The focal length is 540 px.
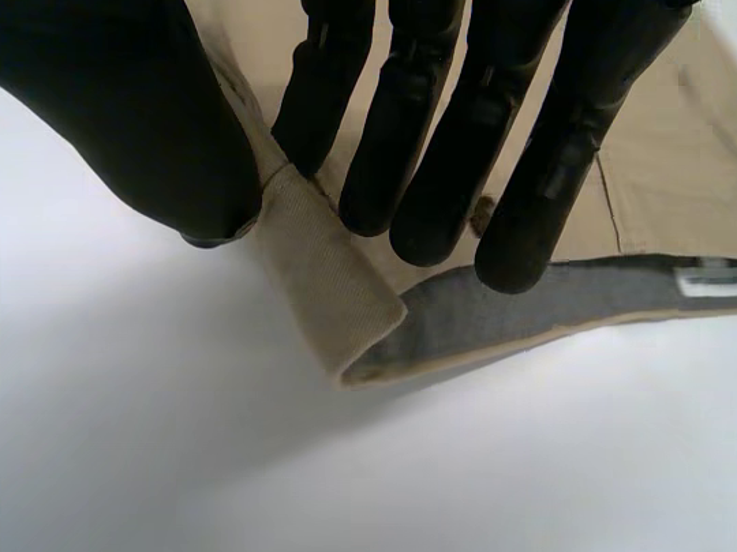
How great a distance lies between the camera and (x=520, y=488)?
0.688ft

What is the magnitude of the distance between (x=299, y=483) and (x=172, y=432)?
0.152 feet

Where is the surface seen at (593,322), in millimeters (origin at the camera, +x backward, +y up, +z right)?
(-257, -22, 106)

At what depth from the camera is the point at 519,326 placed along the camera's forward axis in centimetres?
23.9

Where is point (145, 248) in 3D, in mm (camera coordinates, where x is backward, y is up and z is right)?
(-195, 10, -83)

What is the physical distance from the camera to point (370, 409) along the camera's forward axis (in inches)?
7.88

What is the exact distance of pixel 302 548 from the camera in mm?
177

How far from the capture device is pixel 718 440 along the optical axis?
0.26 metres

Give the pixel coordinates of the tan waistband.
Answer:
(325, 269)

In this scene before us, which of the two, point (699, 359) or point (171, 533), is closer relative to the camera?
point (171, 533)

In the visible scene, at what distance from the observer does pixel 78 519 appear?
164 millimetres

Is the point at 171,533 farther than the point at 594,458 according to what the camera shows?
No

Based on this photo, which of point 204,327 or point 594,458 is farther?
point 594,458

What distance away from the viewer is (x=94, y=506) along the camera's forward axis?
16.6 centimetres

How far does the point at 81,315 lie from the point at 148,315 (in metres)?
0.02

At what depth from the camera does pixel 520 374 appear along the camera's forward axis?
231 millimetres

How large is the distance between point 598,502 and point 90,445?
19.4 cm
